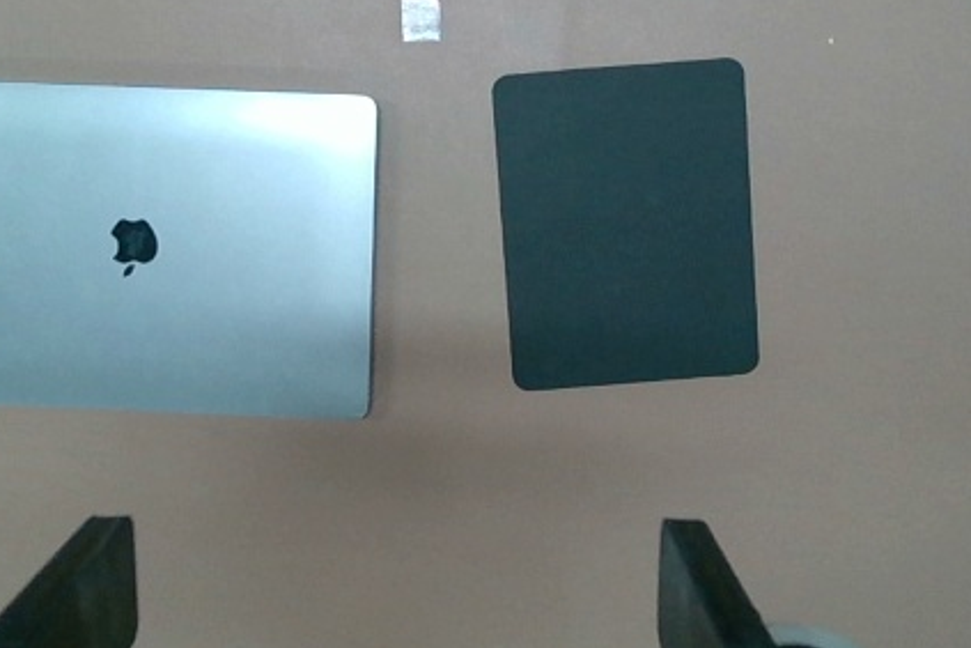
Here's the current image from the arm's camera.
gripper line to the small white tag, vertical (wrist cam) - Up by 151 millimetres.
